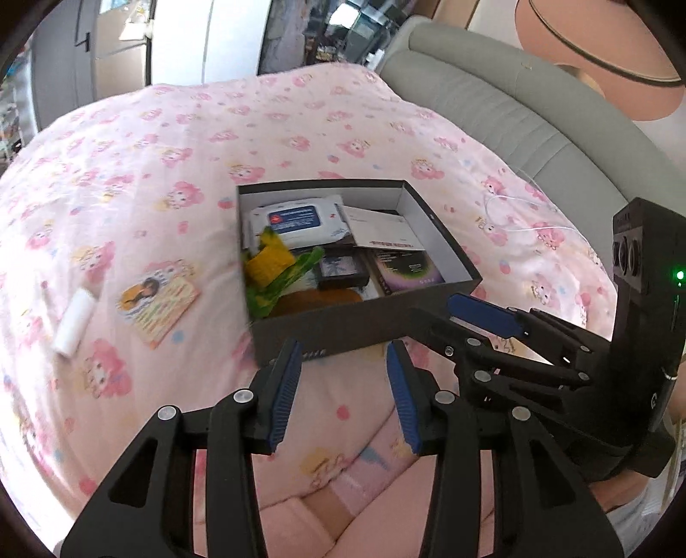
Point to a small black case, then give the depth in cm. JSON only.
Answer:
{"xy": [341, 270], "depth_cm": 37.7}

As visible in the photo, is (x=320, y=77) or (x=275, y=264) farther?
(x=320, y=77)

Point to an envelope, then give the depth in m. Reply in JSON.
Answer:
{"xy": [382, 231], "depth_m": 0.418}

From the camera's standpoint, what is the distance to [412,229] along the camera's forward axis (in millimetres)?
463

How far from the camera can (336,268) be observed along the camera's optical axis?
37.7cm

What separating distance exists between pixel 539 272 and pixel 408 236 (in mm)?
294

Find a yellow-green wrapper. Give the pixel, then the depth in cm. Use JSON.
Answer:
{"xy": [275, 266], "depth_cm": 30.8}

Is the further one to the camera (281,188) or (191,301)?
(281,188)

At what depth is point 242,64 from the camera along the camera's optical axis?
4.132 feet

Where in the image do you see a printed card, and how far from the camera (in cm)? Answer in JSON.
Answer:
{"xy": [161, 302], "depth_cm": 30.1}

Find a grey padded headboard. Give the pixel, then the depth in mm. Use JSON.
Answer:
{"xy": [506, 107], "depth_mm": 593}

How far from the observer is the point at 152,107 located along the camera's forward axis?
579 millimetres

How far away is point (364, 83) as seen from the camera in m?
0.895

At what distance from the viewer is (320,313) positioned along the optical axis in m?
0.252

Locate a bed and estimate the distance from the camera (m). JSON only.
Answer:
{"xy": [180, 141], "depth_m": 0.519}

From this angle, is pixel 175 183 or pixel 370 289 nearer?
pixel 370 289

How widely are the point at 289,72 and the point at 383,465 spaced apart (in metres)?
1.346

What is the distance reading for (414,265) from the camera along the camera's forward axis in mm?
407

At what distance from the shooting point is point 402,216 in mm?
480

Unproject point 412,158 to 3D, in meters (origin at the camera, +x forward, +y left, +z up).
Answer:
(0.601, -0.178, 0.307)

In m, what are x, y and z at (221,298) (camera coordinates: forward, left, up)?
(0.340, 0.168, -0.025)

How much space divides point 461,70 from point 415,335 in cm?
113.3

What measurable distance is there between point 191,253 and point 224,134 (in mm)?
433
